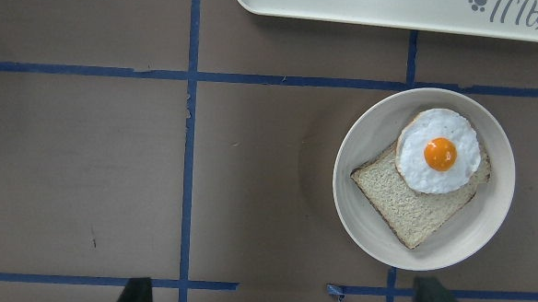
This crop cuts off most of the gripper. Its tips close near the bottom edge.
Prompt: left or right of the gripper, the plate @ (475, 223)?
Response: Right.

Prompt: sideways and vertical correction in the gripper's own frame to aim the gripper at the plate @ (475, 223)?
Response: 24.6 cm to the right, 7.5 cm down.

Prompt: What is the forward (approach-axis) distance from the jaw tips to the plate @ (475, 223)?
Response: Roughly 31.2 cm.

